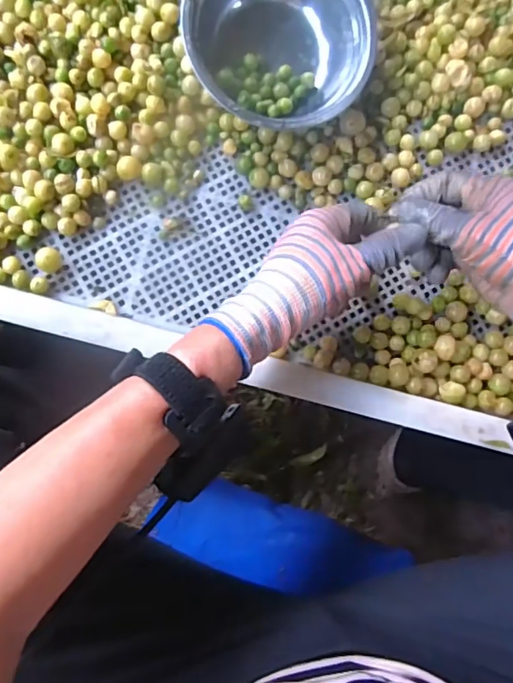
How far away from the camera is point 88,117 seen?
0.413 meters

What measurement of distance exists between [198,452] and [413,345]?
21.0cm

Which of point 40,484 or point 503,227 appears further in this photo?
point 503,227

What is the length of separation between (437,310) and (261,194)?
18.0 centimetres

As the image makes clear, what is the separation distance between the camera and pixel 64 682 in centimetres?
30.4

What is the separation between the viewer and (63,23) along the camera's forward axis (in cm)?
42.2

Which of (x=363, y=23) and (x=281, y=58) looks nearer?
(x=363, y=23)

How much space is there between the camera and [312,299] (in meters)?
0.313

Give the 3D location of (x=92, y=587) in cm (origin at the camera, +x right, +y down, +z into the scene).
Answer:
(-10.4, 15.6, 32.4)

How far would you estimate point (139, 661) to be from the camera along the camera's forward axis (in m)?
0.332

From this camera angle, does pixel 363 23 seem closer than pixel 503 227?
No

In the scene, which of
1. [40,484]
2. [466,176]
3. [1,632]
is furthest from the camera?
[466,176]

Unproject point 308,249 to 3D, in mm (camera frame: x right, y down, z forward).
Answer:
(33, -58, 323)

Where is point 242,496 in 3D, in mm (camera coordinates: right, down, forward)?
(-14, 162, 535)

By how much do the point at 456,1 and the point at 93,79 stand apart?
1.079ft

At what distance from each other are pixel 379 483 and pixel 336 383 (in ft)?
1.194

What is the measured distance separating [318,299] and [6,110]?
0.306 meters

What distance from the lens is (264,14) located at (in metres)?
0.439

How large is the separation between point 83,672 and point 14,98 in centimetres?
42.6

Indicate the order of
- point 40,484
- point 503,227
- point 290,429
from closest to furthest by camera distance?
point 40,484, point 503,227, point 290,429

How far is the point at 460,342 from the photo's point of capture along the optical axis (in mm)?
423

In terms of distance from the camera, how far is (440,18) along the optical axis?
450 millimetres

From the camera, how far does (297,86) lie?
43.0 centimetres
